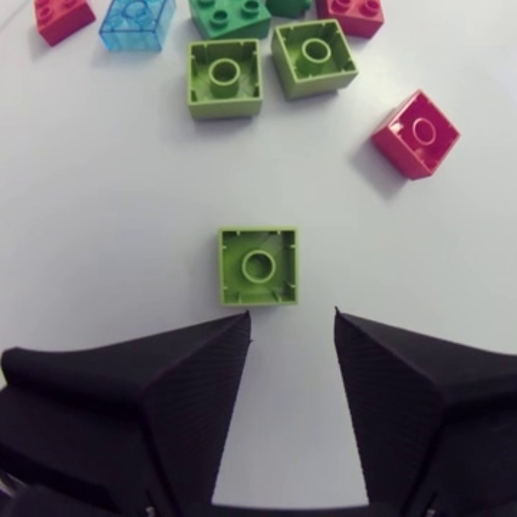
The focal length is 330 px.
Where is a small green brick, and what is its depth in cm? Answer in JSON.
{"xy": [257, 250], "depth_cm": 13.9}
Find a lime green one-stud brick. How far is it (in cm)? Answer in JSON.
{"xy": [223, 62], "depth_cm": 12.6}
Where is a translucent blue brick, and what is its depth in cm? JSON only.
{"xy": [137, 22], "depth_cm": 12.0}
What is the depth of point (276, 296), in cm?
13.9
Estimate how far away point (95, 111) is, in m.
0.14
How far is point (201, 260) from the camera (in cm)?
14.6
